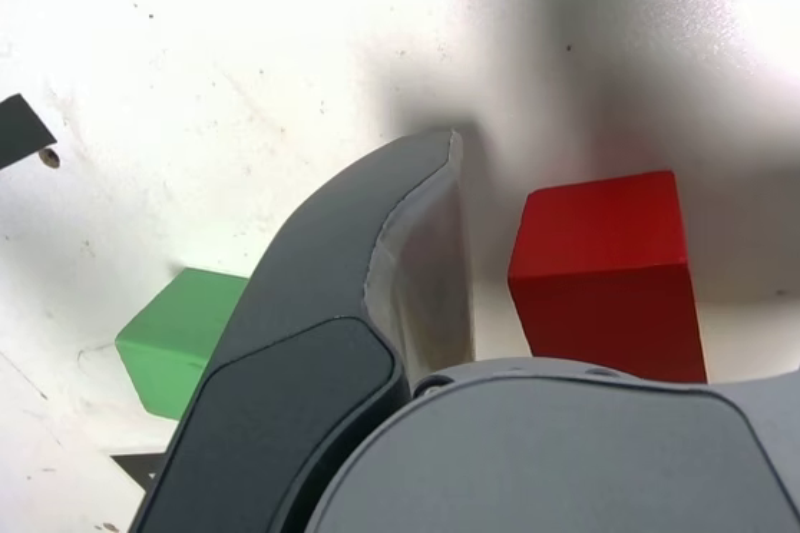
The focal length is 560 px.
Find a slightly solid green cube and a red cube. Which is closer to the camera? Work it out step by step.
Slightly solid green cube: pixel (167, 346), depth ≈ 18.5 cm
Red cube: pixel (600, 278), depth ≈ 12.2 cm
Compare the depths: 12.2 < 18.5
Closer to the camera: red cube
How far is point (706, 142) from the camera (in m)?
0.142
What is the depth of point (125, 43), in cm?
17.2
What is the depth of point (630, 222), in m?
0.132
